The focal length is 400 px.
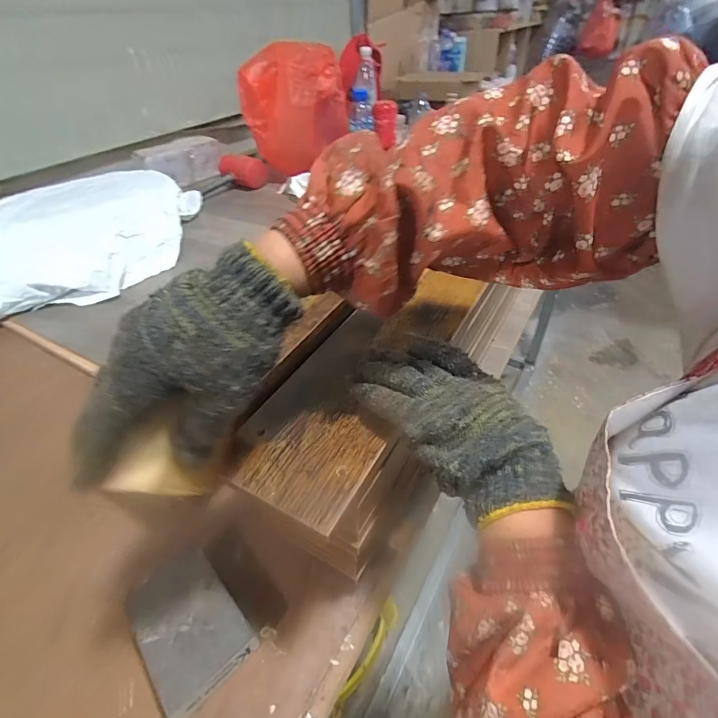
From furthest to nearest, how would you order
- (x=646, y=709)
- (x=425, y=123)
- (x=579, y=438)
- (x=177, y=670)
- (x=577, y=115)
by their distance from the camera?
1. (x=579, y=438)
2. (x=177, y=670)
3. (x=425, y=123)
4. (x=577, y=115)
5. (x=646, y=709)

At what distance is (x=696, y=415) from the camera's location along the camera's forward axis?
0.20 meters

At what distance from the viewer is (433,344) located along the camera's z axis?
1.024 ft

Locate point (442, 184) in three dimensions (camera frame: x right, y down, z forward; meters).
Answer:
(0.047, -0.099, 0.225)

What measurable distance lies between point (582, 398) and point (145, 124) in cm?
190.2

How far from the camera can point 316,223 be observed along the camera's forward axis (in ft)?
0.70

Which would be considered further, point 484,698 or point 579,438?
point 579,438

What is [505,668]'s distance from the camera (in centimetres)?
18.7

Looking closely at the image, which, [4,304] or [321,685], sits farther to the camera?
[4,304]

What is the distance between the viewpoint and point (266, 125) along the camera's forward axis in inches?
42.30

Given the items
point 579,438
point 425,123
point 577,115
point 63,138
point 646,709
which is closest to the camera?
point 646,709

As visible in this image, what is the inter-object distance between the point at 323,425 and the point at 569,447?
62.80 inches

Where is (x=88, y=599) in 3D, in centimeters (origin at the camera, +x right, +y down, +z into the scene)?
(-24.5, 21.8, 35.5)

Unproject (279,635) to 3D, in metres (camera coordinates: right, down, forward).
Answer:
(-0.065, 0.227, 0.324)

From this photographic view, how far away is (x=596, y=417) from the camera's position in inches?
63.50

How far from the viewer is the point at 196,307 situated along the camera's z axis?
0.644 ft

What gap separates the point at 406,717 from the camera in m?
0.95

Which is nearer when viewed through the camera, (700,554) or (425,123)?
(700,554)

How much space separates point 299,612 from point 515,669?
0.21 meters

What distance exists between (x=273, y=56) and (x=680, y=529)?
1.27m

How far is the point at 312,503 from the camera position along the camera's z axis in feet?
0.78

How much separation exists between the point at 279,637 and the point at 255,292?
0.29 metres

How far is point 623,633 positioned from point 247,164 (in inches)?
49.52
